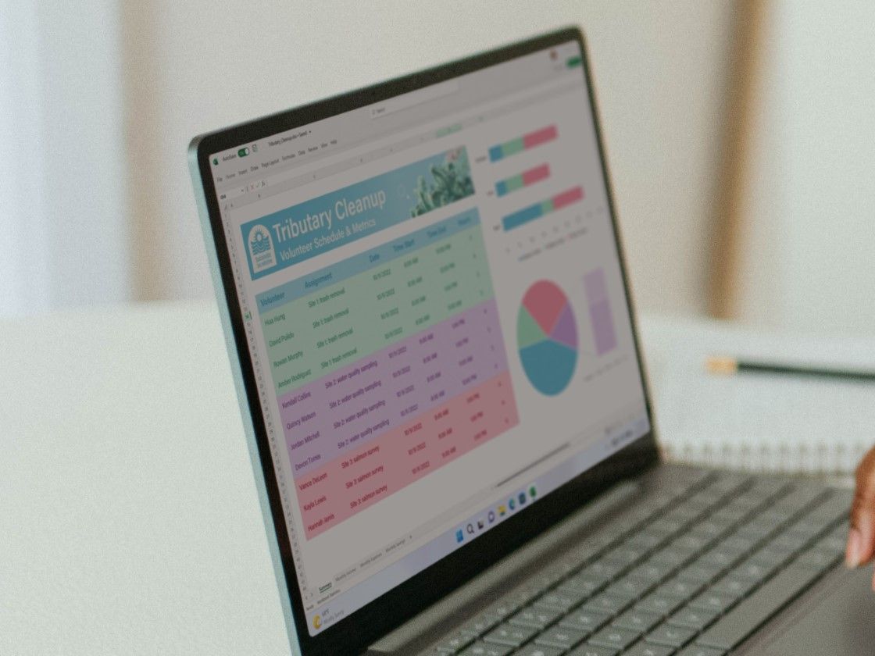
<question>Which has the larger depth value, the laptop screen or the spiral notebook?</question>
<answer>That's the spiral notebook.</answer>
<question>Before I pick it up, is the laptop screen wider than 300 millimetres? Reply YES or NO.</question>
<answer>NO</answer>
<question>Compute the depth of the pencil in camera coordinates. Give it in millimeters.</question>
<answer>The depth is 1001 millimetres.</answer>
